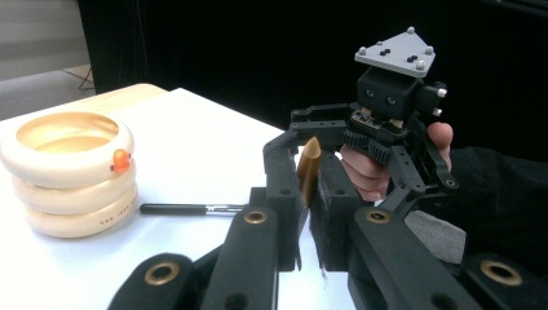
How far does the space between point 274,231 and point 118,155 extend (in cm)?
23.9

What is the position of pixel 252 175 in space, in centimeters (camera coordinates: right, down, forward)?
(-3.2, 2.9, 42.8)

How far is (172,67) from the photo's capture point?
52.04 inches

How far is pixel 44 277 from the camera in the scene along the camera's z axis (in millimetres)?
243

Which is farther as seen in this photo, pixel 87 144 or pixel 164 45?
pixel 164 45

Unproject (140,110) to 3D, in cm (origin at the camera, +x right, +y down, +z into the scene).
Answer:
(-24.4, -8.3, 50.9)

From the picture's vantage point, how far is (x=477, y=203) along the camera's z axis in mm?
303

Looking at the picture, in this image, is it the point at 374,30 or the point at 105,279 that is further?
the point at 374,30

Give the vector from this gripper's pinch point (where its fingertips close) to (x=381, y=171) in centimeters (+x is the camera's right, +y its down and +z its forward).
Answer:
(8.5, 0.6, 13.1)

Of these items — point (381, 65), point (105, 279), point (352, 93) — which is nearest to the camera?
point (381, 65)

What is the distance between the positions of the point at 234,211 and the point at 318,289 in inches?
5.20

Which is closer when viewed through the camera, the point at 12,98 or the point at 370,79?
the point at 370,79

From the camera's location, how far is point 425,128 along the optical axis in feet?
0.754

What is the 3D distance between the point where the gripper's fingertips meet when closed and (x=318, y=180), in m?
0.023

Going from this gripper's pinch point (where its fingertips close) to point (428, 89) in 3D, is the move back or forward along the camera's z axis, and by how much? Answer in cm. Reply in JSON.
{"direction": "forward", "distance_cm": 9.3}

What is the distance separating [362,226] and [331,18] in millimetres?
951

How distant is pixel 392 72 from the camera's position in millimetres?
219

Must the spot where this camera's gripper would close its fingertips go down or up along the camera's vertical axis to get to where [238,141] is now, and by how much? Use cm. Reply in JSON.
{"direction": "up", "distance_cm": 3.3}

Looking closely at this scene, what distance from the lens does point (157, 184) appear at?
367 millimetres

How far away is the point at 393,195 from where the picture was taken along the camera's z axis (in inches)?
7.07

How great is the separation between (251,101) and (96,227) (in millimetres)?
929

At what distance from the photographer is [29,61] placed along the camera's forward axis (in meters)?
1.327

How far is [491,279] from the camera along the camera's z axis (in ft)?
0.175

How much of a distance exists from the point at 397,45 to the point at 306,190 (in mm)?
179

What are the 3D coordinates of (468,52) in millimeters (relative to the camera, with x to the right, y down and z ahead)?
(583, -310, 833)

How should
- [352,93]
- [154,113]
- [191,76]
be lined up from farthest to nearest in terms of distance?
[191,76] → [352,93] → [154,113]

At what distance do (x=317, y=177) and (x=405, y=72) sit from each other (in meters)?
0.152
